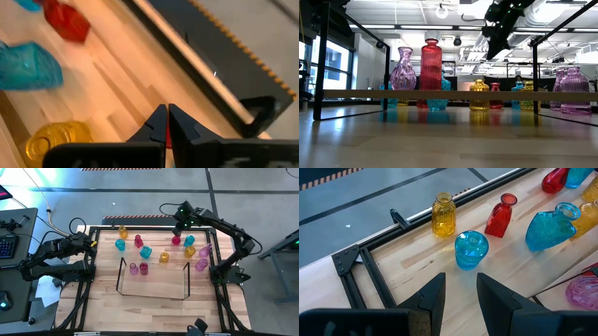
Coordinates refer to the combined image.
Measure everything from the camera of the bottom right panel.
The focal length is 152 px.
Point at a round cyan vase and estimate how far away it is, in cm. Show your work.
Pixel: (471, 249)
Edges: (455, 250), (488, 250)
Size in the image = 488 - 455 = 33 px
Real size ≈ 6.6 cm
Depth = focal length · real size / size in the image = 152 · 6.6 / 33 = 30.4 cm
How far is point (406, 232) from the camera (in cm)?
40.9
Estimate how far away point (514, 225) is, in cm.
43.8
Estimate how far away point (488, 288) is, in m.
0.081
